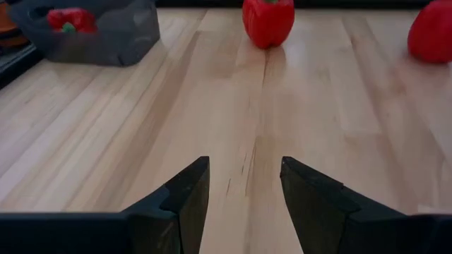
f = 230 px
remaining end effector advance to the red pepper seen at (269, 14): 0.27 m.
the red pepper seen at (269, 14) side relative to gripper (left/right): Right.
